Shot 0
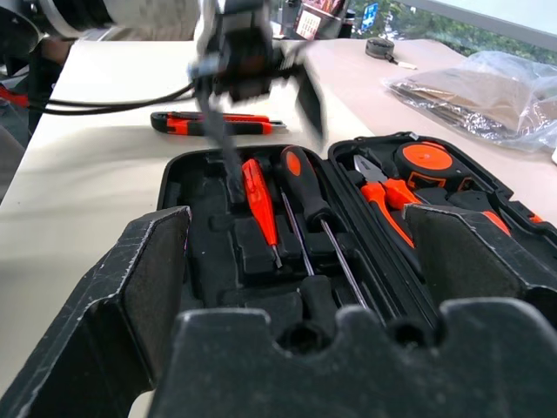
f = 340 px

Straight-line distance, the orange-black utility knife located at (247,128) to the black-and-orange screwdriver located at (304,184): 14.8 centimeters.
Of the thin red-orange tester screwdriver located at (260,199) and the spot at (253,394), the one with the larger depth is the thin red-orange tester screwdriver located at (260,199).
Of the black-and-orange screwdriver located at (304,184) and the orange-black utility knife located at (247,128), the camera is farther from the orange-black utility knife.
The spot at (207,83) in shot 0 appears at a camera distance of 27.4 centimeters.
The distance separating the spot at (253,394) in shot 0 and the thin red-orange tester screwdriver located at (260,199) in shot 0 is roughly 23.0 centimeters.
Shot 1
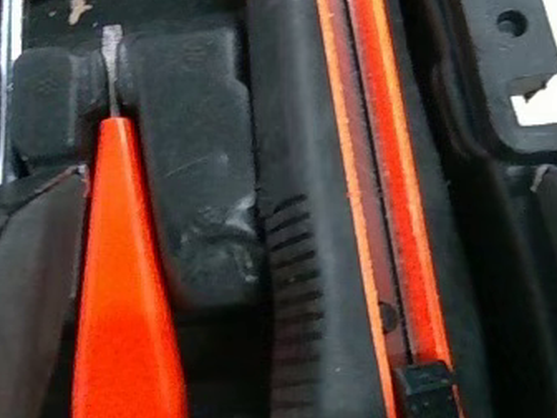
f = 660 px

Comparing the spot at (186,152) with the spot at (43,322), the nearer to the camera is the spot at (43,322).
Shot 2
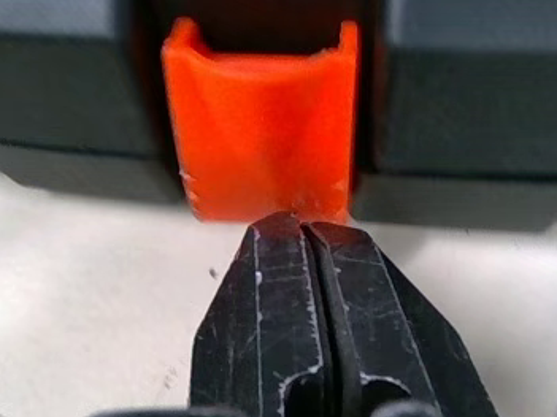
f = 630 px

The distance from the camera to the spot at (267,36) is 8.6 centimeters.
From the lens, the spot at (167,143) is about 10.0 centimeters away.
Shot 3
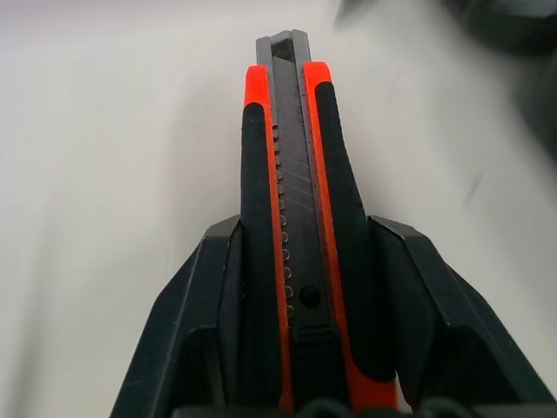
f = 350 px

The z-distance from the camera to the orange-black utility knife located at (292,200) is 9.4 centimeters.
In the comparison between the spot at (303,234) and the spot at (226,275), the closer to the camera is the spot at (226,275).
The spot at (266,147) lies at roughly 9.9 centimeters from the camera.
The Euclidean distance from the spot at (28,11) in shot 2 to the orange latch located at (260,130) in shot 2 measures 3.5 centimeters.
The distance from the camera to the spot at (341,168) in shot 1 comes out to 9.8 centimeters.
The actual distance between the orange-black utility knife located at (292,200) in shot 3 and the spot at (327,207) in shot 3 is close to 1.1 centimeters.
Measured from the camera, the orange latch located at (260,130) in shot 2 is 9.0 centimeters away.
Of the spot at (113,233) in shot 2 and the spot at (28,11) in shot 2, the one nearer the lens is the spot at (28,11) in shot 2.
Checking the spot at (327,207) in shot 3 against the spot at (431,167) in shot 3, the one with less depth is the spot at (327,207) in shot 3.
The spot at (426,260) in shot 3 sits 6.7 centimeters from the camera.
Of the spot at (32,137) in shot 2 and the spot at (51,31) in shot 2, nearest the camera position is the spot at (51,31) in shot 2.
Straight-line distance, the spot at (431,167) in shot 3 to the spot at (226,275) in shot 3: 9.0 centimeters.
